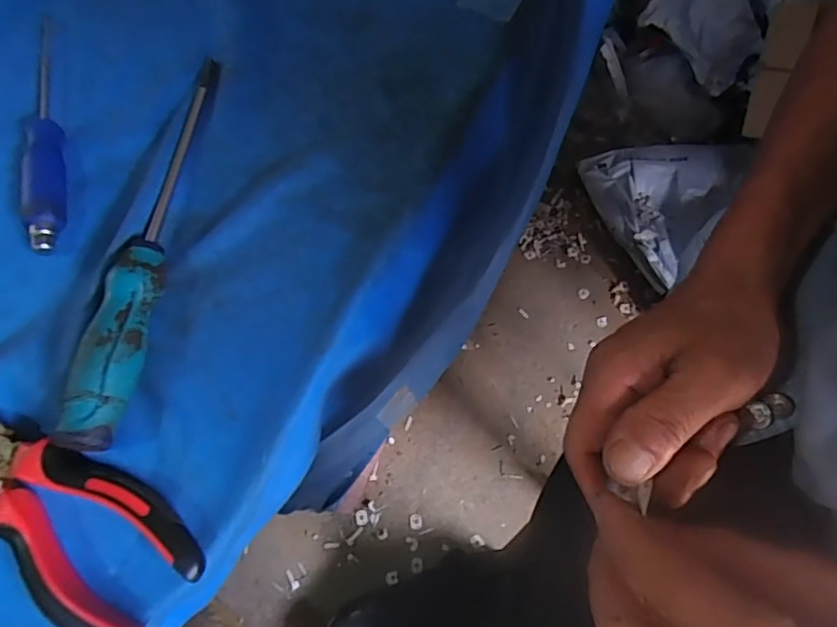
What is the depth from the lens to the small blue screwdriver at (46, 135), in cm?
36.1
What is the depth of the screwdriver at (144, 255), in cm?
31.8
